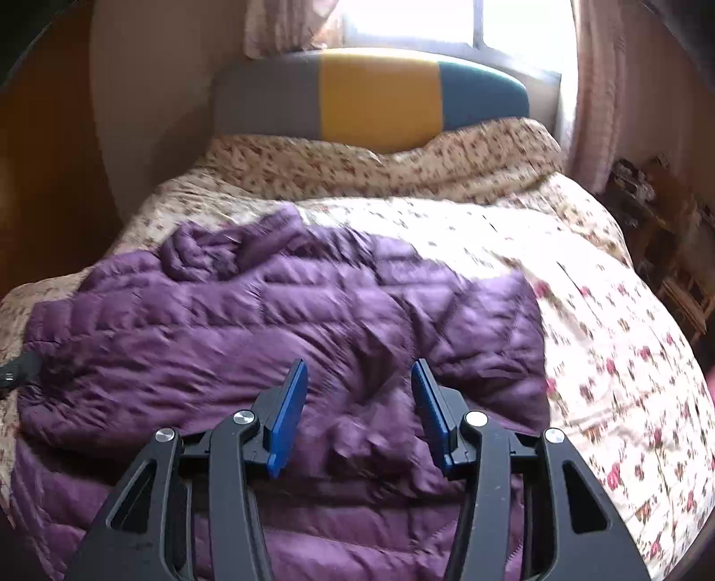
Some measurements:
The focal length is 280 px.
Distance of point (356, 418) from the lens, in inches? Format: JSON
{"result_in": 5.6}
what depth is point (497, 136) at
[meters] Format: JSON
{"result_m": 0.681}
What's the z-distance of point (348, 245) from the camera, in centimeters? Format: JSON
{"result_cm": 25.7}
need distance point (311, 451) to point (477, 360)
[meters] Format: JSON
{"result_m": 0.106}
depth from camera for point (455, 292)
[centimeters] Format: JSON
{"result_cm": 20.4}
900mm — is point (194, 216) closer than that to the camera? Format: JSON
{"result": true}
